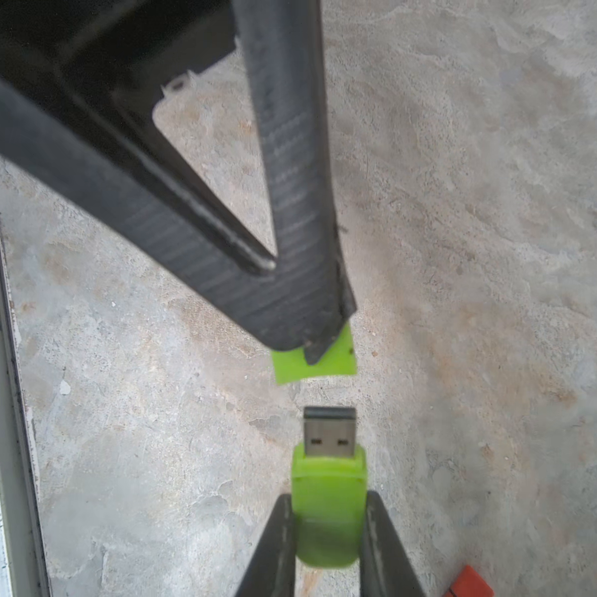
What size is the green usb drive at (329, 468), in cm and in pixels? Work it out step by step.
Physical size ≈ 3.9 cm
Edge pixels: (329, 407), (329, 567)
Size in pixels = 567 − 407 = 160 px
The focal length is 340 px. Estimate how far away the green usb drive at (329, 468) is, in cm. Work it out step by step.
Depth = focal length × physical size ÷ size in pixels = 340 × 3.9 ÷ 160 = 8.3 cm
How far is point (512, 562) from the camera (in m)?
0.194
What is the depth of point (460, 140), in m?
0.261
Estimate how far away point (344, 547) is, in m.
0.084
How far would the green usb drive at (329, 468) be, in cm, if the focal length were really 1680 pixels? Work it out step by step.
Depth = focal length × physical size ÷ size in pixels = 1680 × 3.9 ÷ 160 = 41.0 cm
